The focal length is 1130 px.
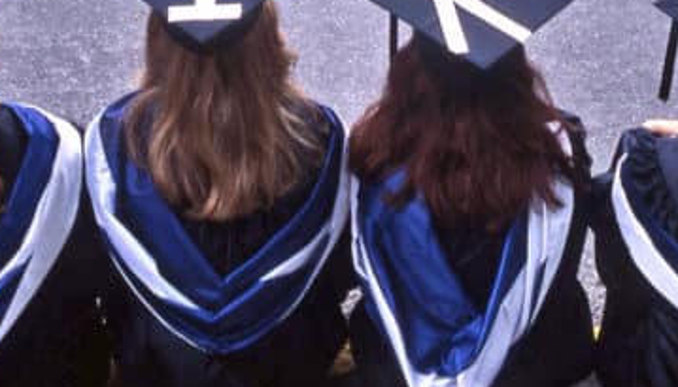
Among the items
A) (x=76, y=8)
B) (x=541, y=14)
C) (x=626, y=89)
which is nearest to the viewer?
(x=541, y=14)

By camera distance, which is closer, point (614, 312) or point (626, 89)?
point (614, 312)

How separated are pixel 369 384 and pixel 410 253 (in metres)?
0.51

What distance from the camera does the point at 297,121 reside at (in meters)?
2.83

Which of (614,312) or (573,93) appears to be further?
(573,93)

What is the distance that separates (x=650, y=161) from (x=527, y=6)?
0.50m

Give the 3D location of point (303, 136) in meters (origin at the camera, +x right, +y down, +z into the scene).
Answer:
(-0.09, -0.14, 2.83)

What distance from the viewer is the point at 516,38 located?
253 cm

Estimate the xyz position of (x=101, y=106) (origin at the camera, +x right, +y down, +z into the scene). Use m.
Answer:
(-0.96, -0.36, 4.81)

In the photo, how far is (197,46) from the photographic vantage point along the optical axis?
8.85 feet

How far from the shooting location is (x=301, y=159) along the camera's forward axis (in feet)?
9.27

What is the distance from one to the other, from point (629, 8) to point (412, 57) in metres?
2.72

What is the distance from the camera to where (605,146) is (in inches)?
169

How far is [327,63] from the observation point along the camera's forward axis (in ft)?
16.3

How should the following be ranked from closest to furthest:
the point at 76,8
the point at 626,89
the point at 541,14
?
1. the point at 541,14
2. the point at 626,89
3. the point at 76,8

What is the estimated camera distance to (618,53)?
4793 millimetres

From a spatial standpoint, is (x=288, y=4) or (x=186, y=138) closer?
(x=186, y=138)

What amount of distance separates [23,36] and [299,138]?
2.85m

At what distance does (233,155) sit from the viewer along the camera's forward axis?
2.71m

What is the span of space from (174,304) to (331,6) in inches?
109

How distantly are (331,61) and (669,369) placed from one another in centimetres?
254

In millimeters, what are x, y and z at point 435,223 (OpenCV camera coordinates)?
(232, 73, 2721)

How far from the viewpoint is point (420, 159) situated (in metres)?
2.68
